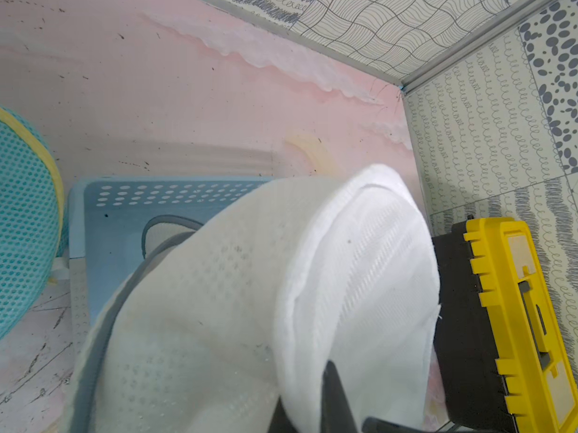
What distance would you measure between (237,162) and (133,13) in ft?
0.748

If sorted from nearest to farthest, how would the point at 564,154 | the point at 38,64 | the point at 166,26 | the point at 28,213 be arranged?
the point at 28,213 < the point at 38,64 < the point at 166,26 < the point at 564,154

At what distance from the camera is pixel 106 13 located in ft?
1.351

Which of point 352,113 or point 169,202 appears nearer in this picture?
point 169,202

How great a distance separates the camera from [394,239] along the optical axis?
13.2 centimetres

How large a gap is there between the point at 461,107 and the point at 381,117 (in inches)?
8.42

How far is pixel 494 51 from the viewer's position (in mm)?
676

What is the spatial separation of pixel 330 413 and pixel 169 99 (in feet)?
1.452

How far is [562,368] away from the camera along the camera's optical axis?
0.541m

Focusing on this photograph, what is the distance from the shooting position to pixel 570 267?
569mm

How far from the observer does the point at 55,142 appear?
0.353 meters

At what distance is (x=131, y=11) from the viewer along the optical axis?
432 millimetres

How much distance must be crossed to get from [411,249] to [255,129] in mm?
407

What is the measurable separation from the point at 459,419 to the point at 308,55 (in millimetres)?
714

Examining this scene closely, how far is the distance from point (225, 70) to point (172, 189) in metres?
0.242

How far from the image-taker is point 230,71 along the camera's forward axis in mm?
502

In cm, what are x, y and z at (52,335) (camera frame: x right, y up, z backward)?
(-22.1, -10.3, -32.0)

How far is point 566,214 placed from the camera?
57.2 centimetres

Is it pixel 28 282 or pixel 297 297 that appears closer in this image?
pixel 297 297

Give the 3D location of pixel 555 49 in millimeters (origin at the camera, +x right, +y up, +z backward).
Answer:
(527, 309, -581)

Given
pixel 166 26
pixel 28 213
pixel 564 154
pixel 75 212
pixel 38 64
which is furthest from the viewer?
pixel 564 154

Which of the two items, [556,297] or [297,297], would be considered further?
[556,297]

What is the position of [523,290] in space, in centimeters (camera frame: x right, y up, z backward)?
(40.6, -11.9, -52.9)
